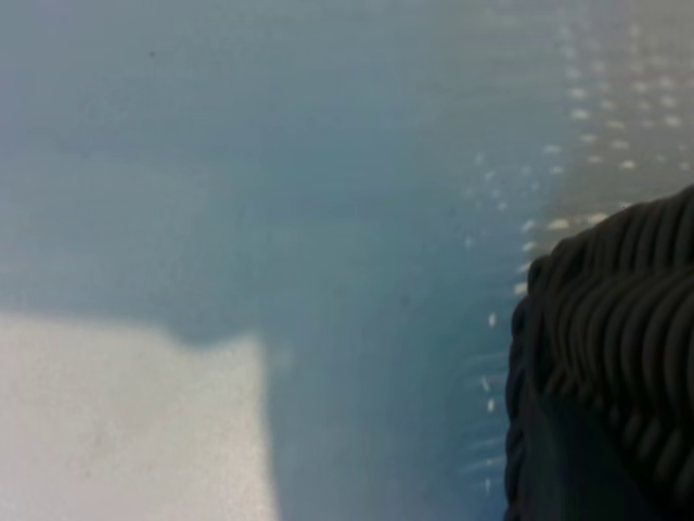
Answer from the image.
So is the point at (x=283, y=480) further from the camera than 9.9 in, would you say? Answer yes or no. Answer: No
